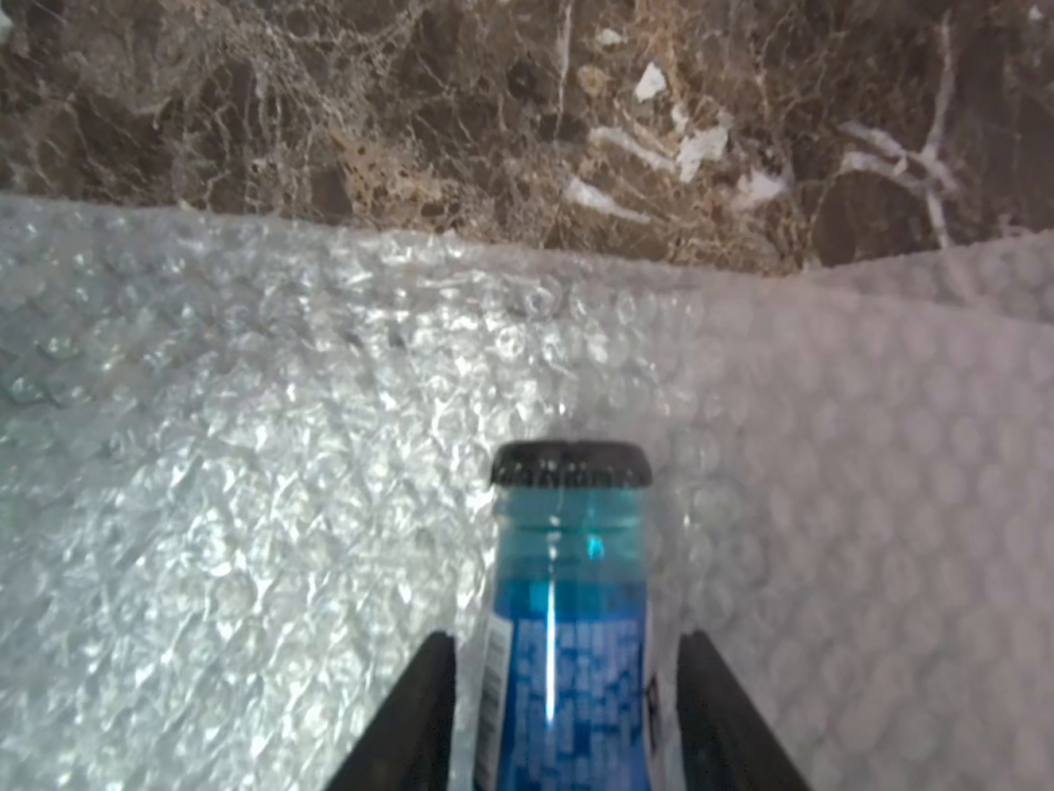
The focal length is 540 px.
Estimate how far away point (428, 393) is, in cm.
12.7
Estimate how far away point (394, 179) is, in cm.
13.7
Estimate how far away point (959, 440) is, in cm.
13.1
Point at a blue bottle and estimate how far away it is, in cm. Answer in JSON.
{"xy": [565, 756], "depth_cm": 7.8}
